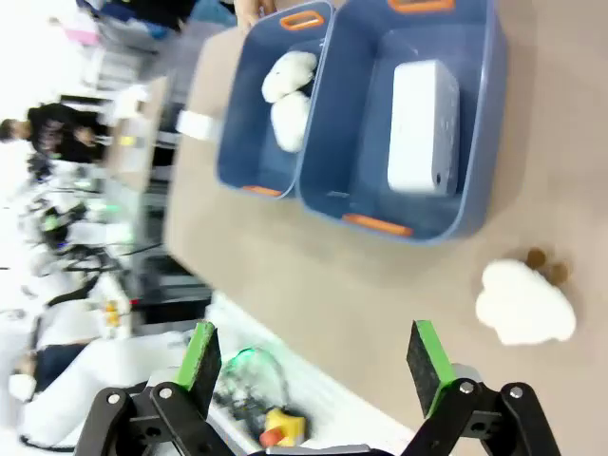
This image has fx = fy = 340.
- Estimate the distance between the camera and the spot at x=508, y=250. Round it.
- ~31cm
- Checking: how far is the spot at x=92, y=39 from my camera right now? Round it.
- ~292cm
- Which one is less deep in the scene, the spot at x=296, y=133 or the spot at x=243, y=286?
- the spot at x=296, y=133
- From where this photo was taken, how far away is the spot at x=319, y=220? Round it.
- ~50cm
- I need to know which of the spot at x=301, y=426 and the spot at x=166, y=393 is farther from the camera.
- the spot at x=301, y=426
